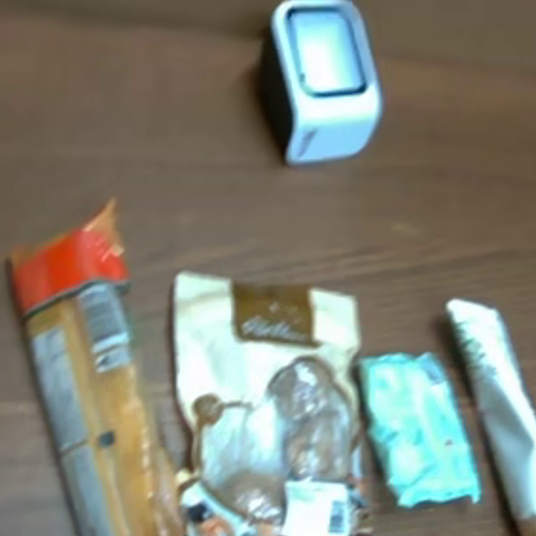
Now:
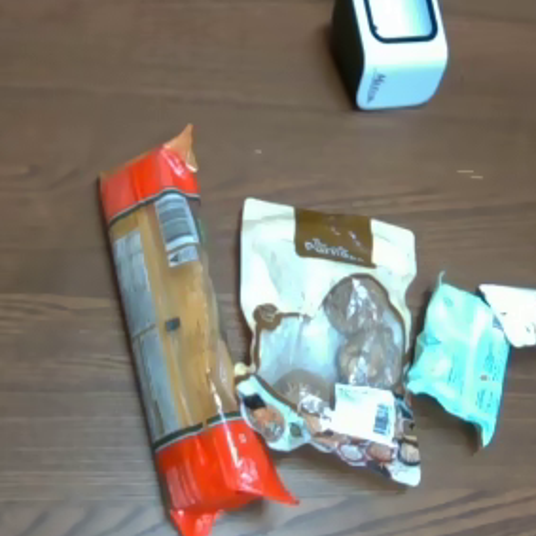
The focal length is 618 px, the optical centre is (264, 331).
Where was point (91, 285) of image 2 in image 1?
[8, 386]
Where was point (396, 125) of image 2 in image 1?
[328, 179]
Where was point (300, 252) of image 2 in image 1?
[239, 337]
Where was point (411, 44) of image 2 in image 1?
[342, 98]
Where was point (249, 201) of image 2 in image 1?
[180, 278]
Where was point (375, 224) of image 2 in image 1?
[315, 294]
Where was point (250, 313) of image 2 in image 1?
[190, 407]
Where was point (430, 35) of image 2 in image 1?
[361, 87]
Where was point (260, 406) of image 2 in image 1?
[207, 517]
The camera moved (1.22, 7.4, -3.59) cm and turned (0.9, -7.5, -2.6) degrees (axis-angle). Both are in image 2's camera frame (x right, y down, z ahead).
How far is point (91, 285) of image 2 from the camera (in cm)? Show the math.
Same point in image 1: (8, 386)
Lens distortion: small
Without the rotation = (8, 386) rotated by (-0.9, 7.5, 2.6) degrees = (96, 384)
Disparity in y = 384 - 285 = 99 px
Pixels from centre = 384 - 331 = 53 px
Depth = (focal length * move down - pixels from centre * move ahead) / disparity = (618 * 7.4 - 53 * (-3.59)) / 99 = (4573.2 - (-190.27)) / 99 = 4763.47 / 99 = 48.1 cm
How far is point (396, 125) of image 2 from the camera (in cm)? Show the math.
Same point in image 1: (328, 179)
Lens distortion: small
Without the rotation = (328, 179) rotated by (-0.9, 7.5, 2.6) degrees = (418, 191)
Disparity in y = 191 - 125 = 66 px
Pixels from centre = 191 - 331 = -140 px
Depth = (focal length * move down - pixels from centre * move ahead) / disparity = (618 * 7.4 - (-140) * (-3.59)) / 66 = (4573.2 - 502.6) / 66 = 4070.6 / 66 = 61.7 cm
